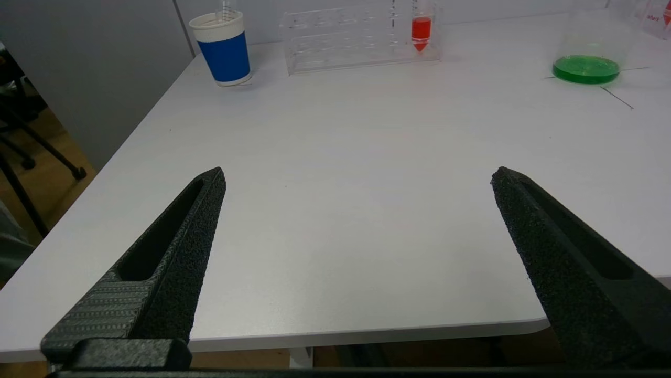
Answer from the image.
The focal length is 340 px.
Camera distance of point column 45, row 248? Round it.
12 in

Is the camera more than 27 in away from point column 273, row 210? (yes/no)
No

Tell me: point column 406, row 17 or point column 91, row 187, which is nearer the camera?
Point column 91, row 187

